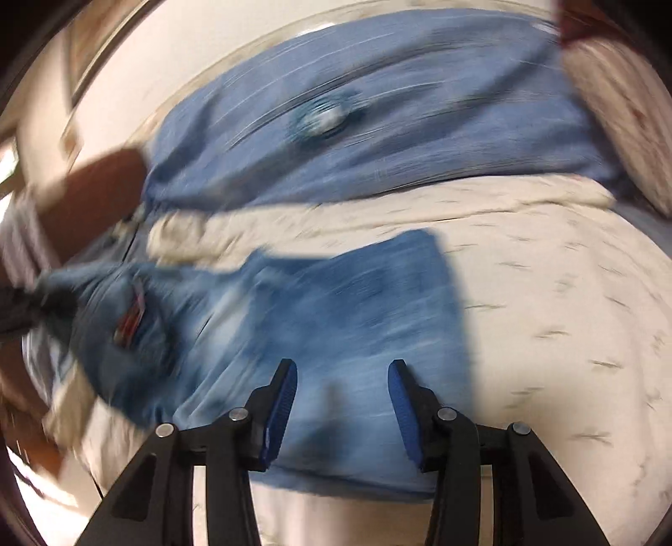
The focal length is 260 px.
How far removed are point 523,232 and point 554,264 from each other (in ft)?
0.20

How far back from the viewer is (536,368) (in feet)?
0.37

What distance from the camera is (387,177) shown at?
361 millimetres

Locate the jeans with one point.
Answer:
(337,303)

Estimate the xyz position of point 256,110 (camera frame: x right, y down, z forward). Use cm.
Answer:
(-17.3, -38.0, 40.7)

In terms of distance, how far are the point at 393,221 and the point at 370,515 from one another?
299mm

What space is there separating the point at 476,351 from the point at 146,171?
1255 mm

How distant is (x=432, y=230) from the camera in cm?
26.4

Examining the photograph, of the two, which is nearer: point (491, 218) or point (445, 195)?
point (491, 218)

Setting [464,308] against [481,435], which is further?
[464,308]

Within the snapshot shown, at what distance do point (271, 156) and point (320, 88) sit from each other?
16.9cm

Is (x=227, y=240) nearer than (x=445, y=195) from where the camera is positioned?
No

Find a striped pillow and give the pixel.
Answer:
(622,106)

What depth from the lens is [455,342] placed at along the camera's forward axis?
0.13 m

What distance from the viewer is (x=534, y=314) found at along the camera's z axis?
5.48 inches

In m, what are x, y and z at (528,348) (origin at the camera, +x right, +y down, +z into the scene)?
(0.115, 0.032, 0.124)

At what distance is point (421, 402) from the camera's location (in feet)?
0.27

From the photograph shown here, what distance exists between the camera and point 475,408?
4.43 inches

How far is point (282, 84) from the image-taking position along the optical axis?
1.231ft
